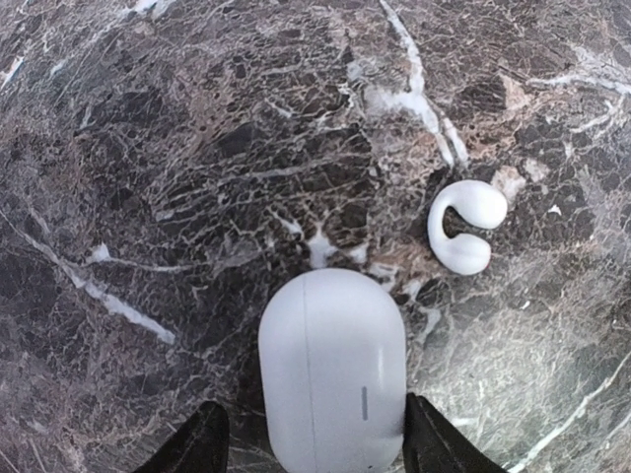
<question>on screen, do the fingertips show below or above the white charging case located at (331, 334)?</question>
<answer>below</answer>
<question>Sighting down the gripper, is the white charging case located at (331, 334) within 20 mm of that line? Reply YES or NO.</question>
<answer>NO</answer>
